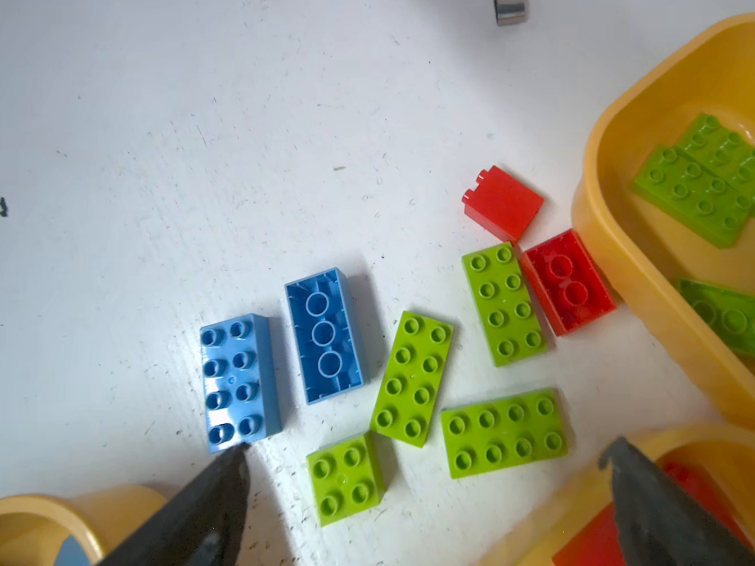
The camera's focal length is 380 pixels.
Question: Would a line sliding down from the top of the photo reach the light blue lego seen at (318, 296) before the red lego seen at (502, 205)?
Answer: no

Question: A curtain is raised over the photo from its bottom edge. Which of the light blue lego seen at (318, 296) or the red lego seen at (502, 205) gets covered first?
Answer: the light blue lego

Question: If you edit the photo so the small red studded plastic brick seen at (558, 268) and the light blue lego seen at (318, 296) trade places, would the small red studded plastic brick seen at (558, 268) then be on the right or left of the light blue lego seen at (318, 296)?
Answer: left

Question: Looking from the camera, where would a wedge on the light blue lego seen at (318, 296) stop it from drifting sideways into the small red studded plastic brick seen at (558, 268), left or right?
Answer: right

